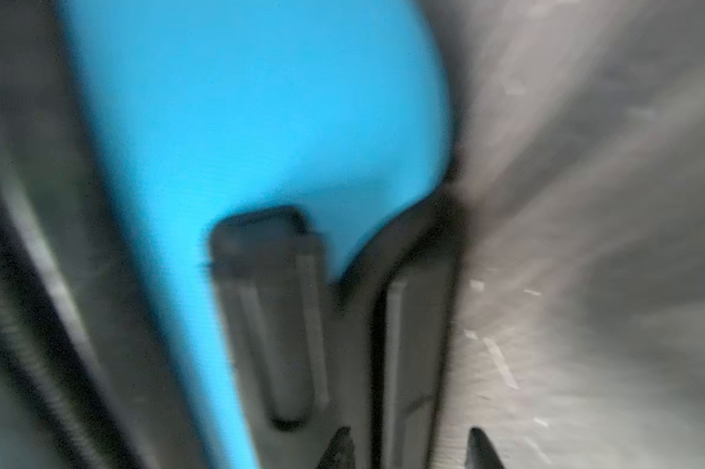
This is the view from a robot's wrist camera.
Measured from the fingertips, the black moulded plastic bar seen at (409, 382) is 3.8 cm away.
